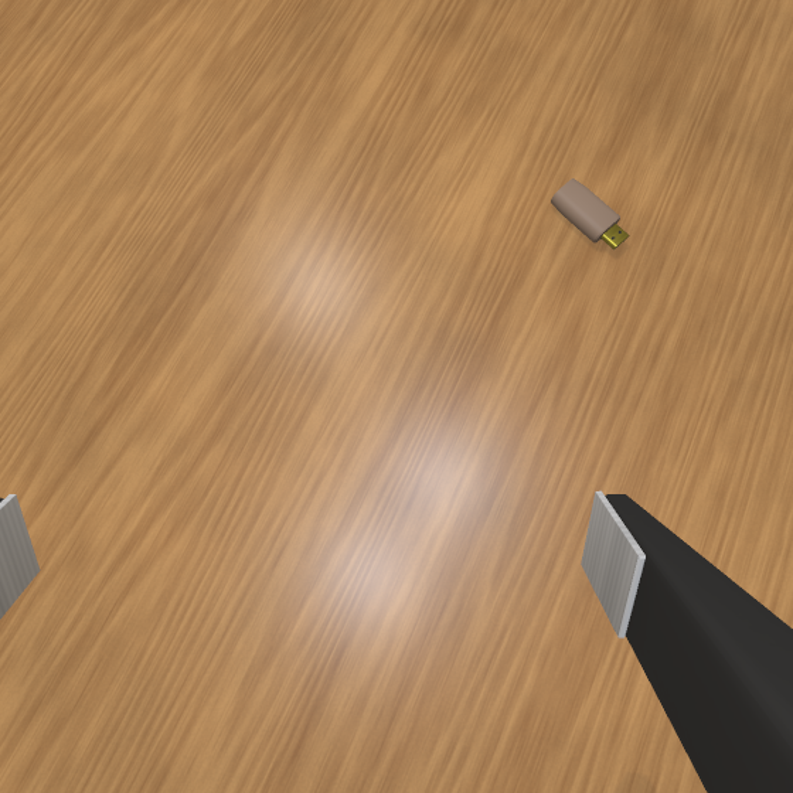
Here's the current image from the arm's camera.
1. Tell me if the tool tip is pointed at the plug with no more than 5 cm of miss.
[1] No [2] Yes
[1] No
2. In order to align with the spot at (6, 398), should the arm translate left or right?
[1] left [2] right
[1] left
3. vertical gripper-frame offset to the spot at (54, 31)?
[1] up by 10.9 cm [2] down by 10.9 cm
[1] up by 10.9 cm
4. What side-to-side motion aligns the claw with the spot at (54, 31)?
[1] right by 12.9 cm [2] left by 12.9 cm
[2] left by 12.9 cm
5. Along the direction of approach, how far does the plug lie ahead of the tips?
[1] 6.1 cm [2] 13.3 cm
[2] 13.3 cm
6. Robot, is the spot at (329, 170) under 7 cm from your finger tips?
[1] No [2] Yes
[1] No
